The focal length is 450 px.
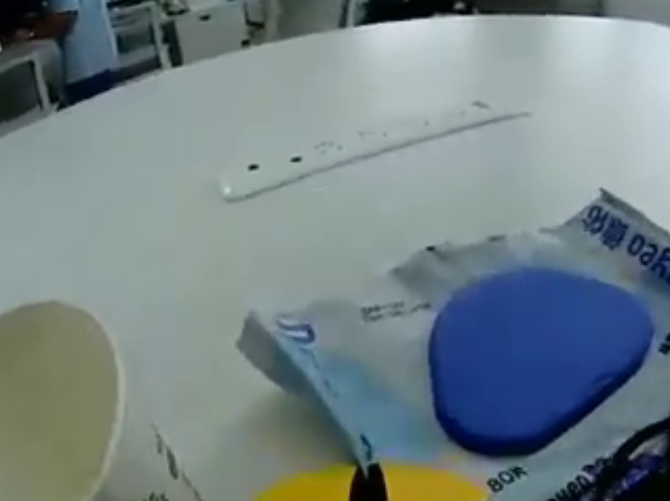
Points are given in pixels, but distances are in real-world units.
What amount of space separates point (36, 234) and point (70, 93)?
2100 mm

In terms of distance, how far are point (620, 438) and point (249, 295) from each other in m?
0.176

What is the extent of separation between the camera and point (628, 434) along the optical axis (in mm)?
116

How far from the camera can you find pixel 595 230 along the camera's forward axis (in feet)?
0.670

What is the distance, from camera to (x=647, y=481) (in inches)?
4.04

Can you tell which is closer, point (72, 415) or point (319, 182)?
point (72, 415)

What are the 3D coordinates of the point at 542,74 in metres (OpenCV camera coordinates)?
(0.267, -0.233, 0.506)

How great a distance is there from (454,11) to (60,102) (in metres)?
2.203

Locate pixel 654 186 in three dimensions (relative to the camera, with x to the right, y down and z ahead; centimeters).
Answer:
(23.6, -5.2, 26.9)

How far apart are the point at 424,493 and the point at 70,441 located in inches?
4.12

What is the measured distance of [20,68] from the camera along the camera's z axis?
1616 millimetres

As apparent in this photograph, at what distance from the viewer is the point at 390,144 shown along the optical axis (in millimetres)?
347

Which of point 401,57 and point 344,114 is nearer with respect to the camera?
point 344,114

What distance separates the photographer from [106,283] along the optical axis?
243mm

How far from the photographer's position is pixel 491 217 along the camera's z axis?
0.826ft

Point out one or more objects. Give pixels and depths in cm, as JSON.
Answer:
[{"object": "white table", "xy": [121, 243], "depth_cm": 27.6}, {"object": "power strip", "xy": [363, 146], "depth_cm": 34.7}, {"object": "standing person", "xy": [79, 11], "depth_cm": 171.6}]

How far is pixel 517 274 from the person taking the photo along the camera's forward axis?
18.2cm

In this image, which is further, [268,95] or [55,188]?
[268,95]
